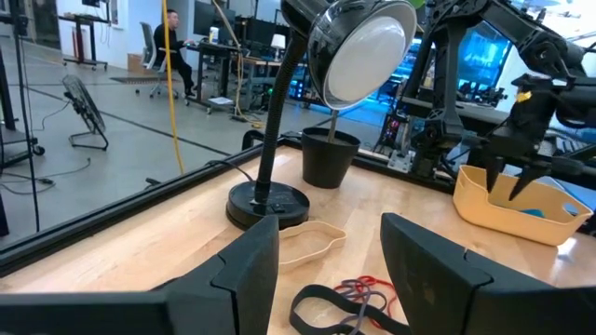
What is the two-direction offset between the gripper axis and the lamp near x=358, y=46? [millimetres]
Right: 44 mm and up: 68 mm
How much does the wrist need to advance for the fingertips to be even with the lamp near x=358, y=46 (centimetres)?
21.5 cm
